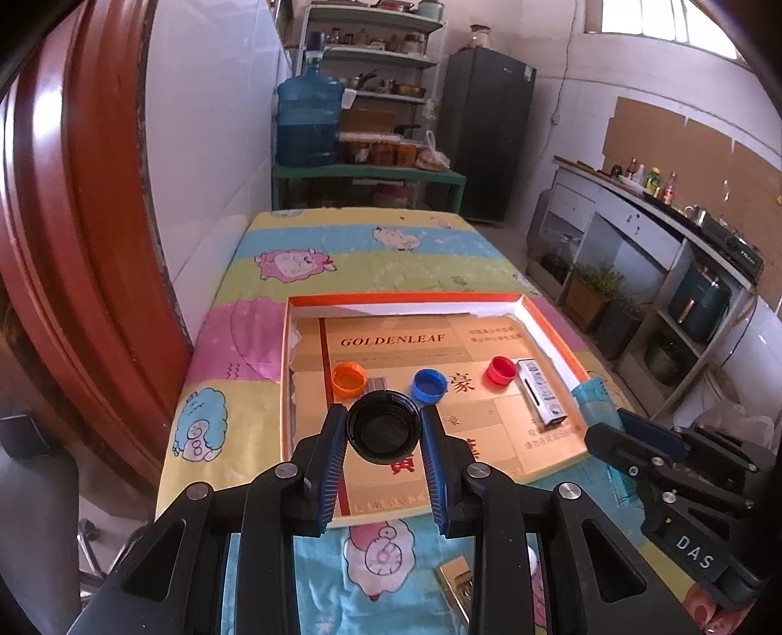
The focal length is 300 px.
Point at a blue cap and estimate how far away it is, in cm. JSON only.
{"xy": [430, 384], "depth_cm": 27.0}
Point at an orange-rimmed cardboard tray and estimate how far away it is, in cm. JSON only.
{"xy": [392, 333], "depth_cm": 32.8}
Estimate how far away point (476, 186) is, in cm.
208.2
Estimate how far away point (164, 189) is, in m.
0.20
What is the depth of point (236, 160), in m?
0.45
